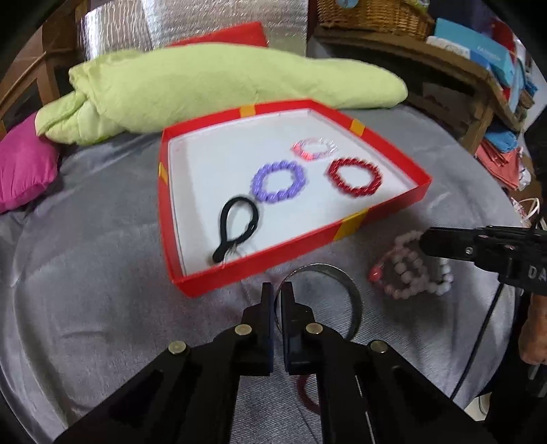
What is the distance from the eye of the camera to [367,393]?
5.1cm

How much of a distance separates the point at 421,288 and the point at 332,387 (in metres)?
0.139

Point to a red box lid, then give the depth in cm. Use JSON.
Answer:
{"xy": [345, 231], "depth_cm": 16.2}

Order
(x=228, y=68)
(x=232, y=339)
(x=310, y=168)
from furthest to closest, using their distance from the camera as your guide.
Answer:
(x=228, y=68), (x=310, y=168), (x=232, y=339)

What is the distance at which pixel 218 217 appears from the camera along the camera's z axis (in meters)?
0.186

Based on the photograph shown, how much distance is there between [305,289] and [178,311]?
0.096 meters

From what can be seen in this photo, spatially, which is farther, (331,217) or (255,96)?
(255,96)

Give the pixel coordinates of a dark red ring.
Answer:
[308, 393]

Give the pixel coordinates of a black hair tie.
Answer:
(236, 227)

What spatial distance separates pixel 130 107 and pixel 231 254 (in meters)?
0.313

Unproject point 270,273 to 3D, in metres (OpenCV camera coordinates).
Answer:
(-0.002, 0.029, 0.155)

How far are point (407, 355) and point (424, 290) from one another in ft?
0.187

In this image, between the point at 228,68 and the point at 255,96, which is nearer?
the point at 228,68

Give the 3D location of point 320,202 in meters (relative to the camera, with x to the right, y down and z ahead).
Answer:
(0.045, -0.030, 0.192)

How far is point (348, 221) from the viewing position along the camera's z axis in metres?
0.150

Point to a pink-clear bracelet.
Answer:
[315,149]

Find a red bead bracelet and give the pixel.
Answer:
[354, 177]

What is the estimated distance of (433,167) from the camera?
0.838 ft

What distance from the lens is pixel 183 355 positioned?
6.0 centimetres

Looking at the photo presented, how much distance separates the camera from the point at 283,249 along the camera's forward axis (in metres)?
0.141

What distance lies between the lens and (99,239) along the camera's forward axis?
0.178 m

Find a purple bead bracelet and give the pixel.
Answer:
(279, 182)

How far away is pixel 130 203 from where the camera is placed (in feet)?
0.695
